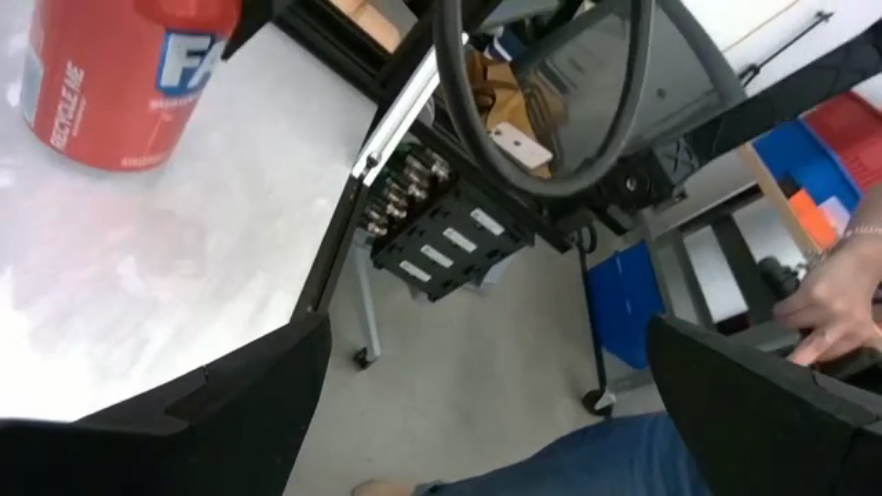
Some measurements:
1. How broad is the blue-and-white label? Tell me briefly.
Maybe 2.3 centimeters.
2. Give me the range from the camera to the red can. Tell me briefly.
The depth is 18.1 centimeters.
